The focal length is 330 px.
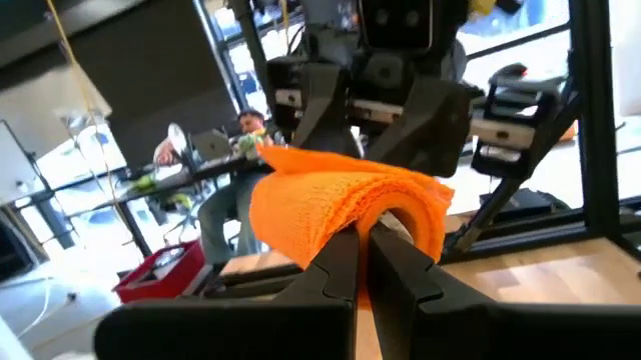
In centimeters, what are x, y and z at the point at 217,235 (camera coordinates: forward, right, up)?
(249.4, -81.3, -40.2)

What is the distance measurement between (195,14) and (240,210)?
2.16 metres

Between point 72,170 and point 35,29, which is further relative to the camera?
point 72,170

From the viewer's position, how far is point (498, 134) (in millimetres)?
183

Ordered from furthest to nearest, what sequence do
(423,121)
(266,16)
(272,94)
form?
(266,16), (272,94), (423,121)

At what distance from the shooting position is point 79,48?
10.765ft

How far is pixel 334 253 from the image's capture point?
3.14 inches

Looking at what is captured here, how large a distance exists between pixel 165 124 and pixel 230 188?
1.52m

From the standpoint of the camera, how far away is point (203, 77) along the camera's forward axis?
3360 millimetres

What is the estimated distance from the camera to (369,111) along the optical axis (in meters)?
0.21

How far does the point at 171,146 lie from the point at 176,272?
4.478ft

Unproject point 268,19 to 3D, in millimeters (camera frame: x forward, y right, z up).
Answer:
(990, -167, 505)

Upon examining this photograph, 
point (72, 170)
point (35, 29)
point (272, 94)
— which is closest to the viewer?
point (272, 94)

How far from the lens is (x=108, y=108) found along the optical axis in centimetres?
343.4

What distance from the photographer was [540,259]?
513mm

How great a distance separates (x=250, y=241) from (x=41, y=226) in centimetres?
317.3

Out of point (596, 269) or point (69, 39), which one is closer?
point (596, 269)

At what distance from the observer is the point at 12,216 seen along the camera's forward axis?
3.66m

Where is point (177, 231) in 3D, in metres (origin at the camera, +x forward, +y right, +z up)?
(3.433, -1.549, -0.512)

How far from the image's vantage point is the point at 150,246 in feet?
9.90

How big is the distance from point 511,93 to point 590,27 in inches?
15.20

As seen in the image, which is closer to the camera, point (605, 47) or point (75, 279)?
point (605, 47)

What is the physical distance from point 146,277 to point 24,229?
255.1cm
